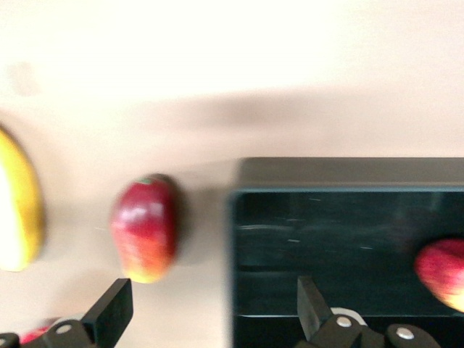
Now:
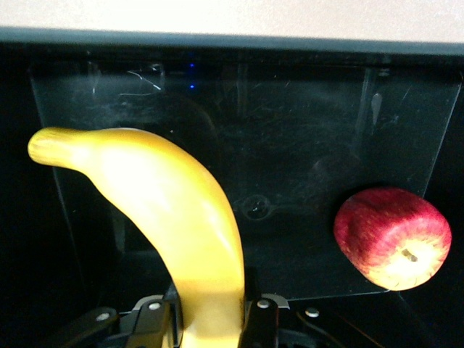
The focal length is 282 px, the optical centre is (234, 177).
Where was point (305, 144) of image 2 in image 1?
[399, 207]
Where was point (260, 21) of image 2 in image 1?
[374, 135]
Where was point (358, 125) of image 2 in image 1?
[437, 194]
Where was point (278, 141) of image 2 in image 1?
[380, 205]
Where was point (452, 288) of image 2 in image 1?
out of view
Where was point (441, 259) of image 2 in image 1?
out of view
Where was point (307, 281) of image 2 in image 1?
[394, 303]
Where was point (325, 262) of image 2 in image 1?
[409, 289]
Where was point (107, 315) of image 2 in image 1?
on the gripper
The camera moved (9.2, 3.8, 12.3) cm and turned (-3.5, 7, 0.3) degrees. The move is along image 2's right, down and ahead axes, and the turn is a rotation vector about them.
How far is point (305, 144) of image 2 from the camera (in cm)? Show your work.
Same point in image 1: (399, 207)
Lens distortion: small
With the camera's turn undone = (399, 207) rotated by (3.5, -7, -0.3) degrees = (355, 188)
Disparity in x = 355 - 305 = 50 px
Pixels from centre = 355 - 234 = 121 px
Depth = (focal length × move right - pixels from centre × move ahead) / disparity = (282 × 9.2 - 121 × 12.3) / 50 = (2594.4 - 1488.3) / 50 = 1106.1 / 50 = 22.1 cm
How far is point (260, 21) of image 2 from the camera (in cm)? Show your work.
Same point in image 1: (374, 135)
Lens distortion: small
With the camera's turn undone = (374, 135) rotated by (3.5, -7, -0.3) degrees = (334, 119)
Disparity in y = 119 - 21 = 98 px
Pixels from centre = 119 - 177 = -58 px
Depth = (focal length × move down - pixels from centre × move ahead) / disparity = (282 × 3.8 - (-58) × 12.3) / 98 = (1071.6 - (-713.4)) / 98 = 1785 / 98 = 18.2 cm
